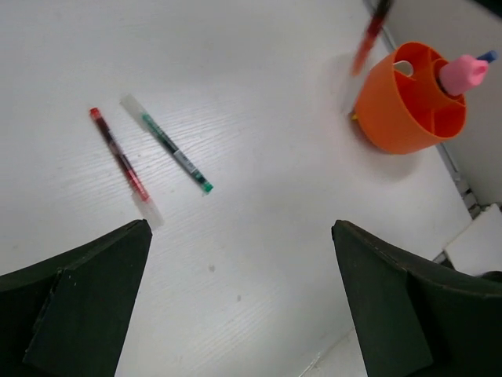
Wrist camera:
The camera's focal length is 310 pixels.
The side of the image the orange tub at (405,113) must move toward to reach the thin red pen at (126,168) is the left.
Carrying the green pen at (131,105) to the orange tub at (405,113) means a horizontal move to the right in the frame.
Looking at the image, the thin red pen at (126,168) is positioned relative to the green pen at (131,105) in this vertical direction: down.
